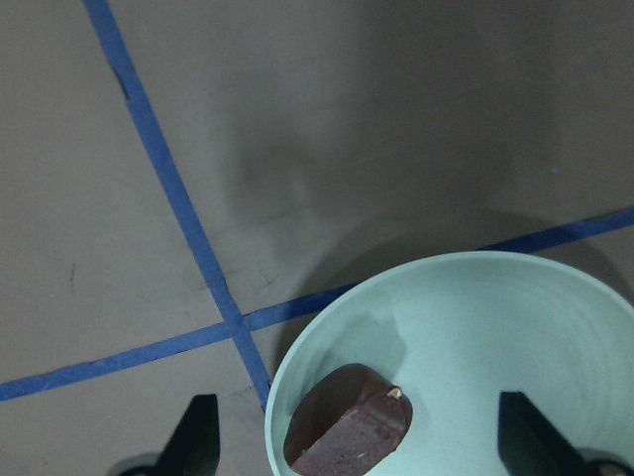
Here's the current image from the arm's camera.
What depth would a depth sensor at the camera report for point <164, 223>?
=> roughly 8.7 inches
depth of point <23, 259>
=> roughly 9.0 inches
Compute the depth of point <463, 220> in camera coordinates.
=> roughly 8.5 inches
Which is further off, point <358, 78> or point <66, 306>?
=> point <66, 306>
Has point <133, 196> got more than 20 inches of space between it and the camera? Write 1 for yes and 0 for no.
=> 0
Find the distance between point <377, 144> and the camera.
=> roughly 8.1 inches
how far away is point <164, 223> from point <377, 144>
=> roughly 4.2 inches
